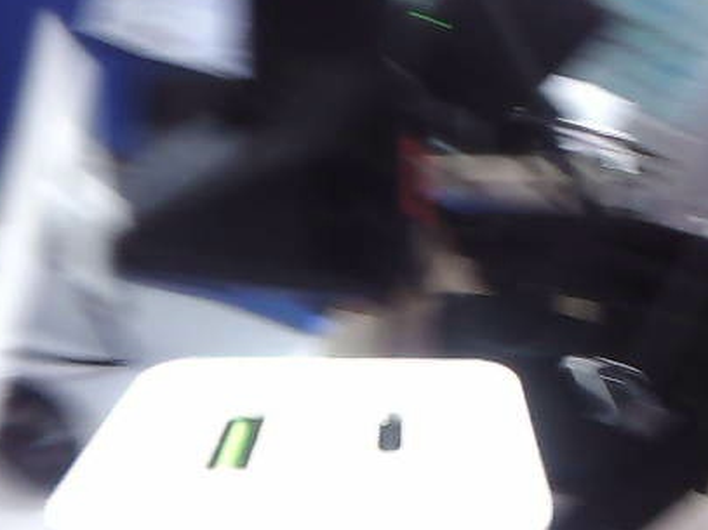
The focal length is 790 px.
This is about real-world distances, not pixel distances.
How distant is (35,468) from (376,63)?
18.41 inches

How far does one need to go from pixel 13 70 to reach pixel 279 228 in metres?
0.651

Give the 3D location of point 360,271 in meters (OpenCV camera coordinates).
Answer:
(0.002, 0.002, 0.199)

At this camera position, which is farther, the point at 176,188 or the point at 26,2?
the point at 26,2

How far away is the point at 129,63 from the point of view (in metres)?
0.729

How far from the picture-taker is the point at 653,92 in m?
2.003

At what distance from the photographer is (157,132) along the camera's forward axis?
204mm

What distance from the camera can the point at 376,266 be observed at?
0.652 ft

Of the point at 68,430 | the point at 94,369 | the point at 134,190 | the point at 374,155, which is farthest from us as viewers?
the point at 94,369

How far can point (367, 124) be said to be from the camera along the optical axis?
0.191m

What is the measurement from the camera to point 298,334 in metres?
0.891

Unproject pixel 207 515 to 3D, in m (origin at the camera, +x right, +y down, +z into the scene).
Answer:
(-0.014, 0.024, 0.076)

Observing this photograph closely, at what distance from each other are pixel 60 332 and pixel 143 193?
642 millimetres

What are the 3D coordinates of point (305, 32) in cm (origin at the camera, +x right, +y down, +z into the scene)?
(-1.3, -6.0, 20.5)

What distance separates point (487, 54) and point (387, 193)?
9.4 cm

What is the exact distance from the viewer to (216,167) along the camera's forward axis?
168 millimetres

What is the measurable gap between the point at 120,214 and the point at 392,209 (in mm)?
70

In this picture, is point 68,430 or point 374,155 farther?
point 68,430

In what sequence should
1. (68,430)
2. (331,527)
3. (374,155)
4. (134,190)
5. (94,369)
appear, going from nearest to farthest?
(331,527) → (134,190) → (374,155) → (68,430) → (94,369)

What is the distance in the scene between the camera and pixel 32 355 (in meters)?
0.646

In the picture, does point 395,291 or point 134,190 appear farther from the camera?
point 395,291

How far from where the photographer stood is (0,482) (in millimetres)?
568

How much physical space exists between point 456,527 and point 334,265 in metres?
0.128
